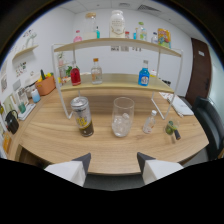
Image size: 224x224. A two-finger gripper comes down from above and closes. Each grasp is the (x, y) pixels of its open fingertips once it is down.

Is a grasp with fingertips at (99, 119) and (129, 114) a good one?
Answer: No

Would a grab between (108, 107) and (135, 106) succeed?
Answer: Yes

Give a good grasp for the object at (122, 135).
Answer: [[110, 109], [136, 112]]

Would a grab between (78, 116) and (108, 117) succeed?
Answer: No

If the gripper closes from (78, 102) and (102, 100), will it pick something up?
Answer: No

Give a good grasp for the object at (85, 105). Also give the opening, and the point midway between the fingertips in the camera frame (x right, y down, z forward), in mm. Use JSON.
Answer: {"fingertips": [[69, 112], [92, 106]], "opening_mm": 75, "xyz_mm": [-98, -10, 261]}

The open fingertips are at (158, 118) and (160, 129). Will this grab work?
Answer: No

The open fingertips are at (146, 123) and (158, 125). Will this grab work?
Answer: No

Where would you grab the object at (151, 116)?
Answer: [[143, 118], [160, 119]]

